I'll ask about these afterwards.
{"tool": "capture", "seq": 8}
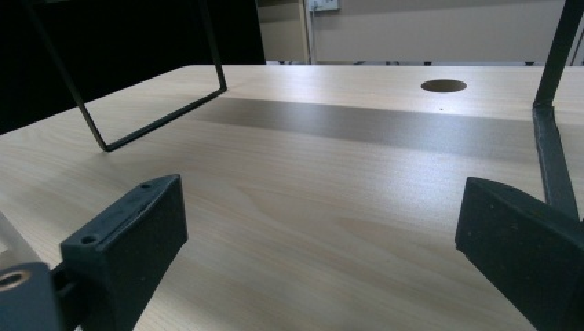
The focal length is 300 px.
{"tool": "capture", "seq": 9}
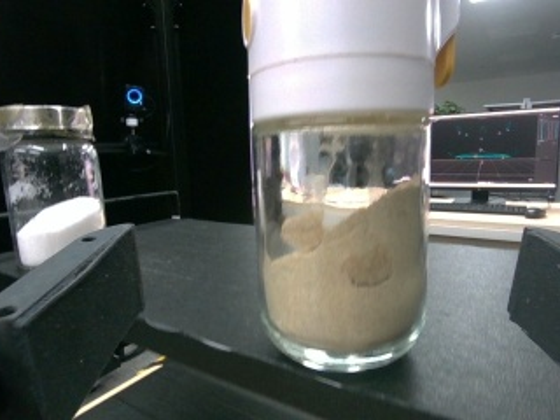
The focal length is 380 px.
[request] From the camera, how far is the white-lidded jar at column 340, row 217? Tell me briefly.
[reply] 0.107 m.
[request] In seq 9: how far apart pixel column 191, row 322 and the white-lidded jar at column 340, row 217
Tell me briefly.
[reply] Around 0.090 m, point to point.
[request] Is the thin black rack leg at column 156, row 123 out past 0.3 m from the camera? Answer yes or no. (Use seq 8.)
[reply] yes
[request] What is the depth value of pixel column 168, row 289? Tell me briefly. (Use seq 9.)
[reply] 0.204 m or so.
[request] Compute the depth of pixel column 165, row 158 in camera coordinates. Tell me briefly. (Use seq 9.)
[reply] Roughly 1.573 m.
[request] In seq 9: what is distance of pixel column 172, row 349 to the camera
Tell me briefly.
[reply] Somewhere near 0.155 m.
